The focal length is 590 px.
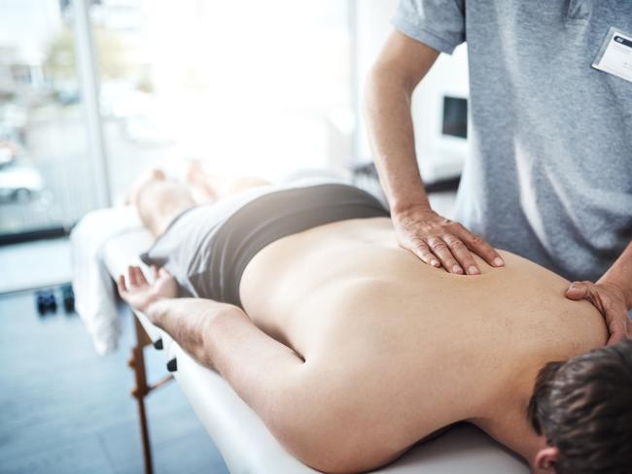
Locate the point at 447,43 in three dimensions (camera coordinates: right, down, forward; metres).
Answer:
(0.30, -0.44, 1.36)

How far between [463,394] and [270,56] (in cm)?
426

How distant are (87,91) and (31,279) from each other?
129 centimetres

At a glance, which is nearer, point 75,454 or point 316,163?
point 75,454

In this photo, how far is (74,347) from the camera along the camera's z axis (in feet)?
9.95

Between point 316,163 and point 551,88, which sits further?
point 316,163

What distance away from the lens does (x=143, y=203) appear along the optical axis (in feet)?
6.81

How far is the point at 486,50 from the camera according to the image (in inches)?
51.0

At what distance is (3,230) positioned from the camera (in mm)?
4273

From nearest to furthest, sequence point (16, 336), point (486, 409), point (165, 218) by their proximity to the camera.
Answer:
point (486, 409) < point (165, 218) < point (16, 336)

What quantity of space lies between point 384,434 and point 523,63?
32.7 inches

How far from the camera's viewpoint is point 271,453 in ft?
2.93

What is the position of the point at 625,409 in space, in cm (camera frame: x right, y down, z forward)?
(36, 20, 70)

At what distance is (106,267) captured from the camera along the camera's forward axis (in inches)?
81.7

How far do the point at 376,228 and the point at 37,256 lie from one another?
3.54 meters

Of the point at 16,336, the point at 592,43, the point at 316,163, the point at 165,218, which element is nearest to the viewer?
the point at 592,43

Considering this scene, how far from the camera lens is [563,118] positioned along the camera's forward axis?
4.03 feet

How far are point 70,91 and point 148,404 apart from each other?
8.46ft

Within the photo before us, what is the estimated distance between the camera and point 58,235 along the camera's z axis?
445cm

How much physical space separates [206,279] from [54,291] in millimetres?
2698

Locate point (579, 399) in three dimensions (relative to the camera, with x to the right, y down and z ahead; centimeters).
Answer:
(32, 20, 73)

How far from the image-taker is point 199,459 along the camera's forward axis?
2.12 meters

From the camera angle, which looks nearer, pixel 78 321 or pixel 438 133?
pixel 78 321
